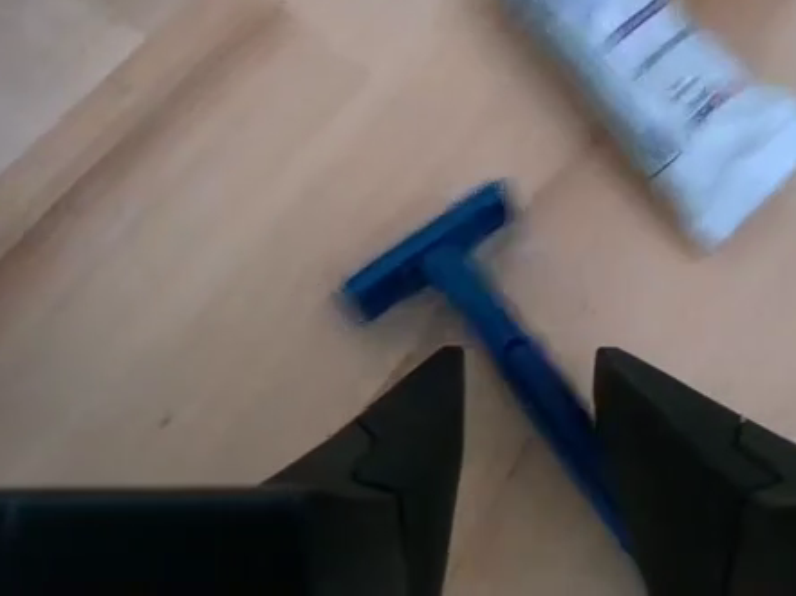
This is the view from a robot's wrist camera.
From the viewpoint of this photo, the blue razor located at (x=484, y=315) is 11.6 centimeters away.
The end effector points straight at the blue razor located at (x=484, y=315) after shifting 0.9 centimeters left and 0.8 centimeters up.
